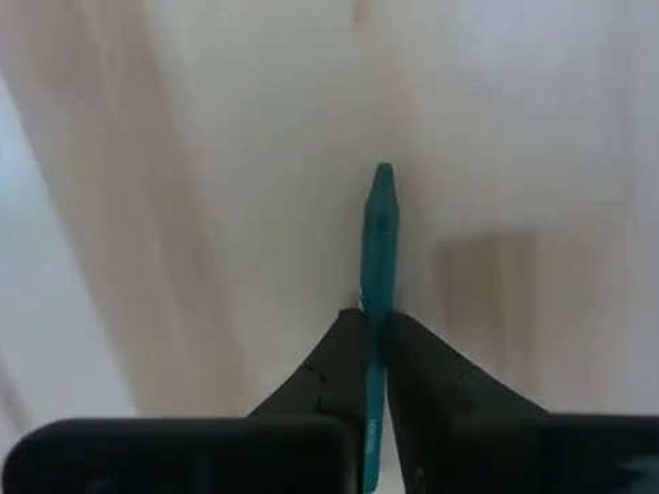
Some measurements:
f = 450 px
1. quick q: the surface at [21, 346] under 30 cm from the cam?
yes
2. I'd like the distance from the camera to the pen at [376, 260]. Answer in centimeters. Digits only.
9.7
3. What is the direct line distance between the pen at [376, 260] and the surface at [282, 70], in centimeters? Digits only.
4.4
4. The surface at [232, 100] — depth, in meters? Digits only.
0.094
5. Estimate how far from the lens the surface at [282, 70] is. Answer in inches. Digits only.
3.5
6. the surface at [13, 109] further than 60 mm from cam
yes
